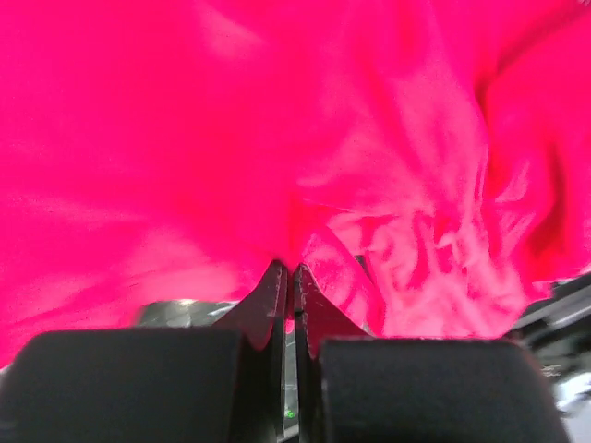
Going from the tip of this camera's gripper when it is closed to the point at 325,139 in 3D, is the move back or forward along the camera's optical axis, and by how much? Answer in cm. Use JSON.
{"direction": "forward", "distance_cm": 4.2}

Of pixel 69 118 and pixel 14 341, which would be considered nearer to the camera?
pixel 69 118

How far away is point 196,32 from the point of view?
0.158 metres

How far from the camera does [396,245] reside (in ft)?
0.748

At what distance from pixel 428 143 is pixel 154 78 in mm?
144

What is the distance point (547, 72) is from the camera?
0.624 ft

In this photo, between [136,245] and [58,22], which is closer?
[58,22]

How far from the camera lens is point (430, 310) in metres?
0.261

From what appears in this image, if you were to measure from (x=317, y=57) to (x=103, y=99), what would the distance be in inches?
4.01

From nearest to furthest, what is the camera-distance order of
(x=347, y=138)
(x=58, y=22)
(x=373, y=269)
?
(x=58, y=22) < (x=347, y=138) < (x=373, y=269)

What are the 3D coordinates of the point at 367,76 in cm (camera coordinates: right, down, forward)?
(3.5, -7.5, 18.0)

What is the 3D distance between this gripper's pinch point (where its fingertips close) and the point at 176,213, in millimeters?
80

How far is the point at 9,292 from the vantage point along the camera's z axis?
0.621ft

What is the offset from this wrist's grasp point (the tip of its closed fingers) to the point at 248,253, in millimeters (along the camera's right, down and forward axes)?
(-26, -3, 59)

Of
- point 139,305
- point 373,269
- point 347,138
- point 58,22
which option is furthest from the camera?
point 373,269

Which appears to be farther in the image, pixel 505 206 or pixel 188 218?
pixel 505 206

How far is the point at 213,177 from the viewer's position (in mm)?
193

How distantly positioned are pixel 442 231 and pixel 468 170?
4.1 centimetres

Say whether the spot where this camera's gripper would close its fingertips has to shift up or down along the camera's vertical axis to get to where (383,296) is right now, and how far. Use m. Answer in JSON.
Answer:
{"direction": "down", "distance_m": 0.030}

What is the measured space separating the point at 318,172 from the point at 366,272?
83 millimetres

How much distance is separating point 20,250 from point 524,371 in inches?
8.71

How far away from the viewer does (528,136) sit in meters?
0.199

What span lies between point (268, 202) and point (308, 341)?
0.441 ft

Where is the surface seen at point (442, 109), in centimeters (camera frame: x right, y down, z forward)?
(7.6, -6.1, 18.8)

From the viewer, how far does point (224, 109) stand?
0.586 feet

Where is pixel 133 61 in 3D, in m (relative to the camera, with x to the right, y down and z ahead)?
(-0.073, -0.073, 0.160)

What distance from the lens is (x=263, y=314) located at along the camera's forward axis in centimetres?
8.9
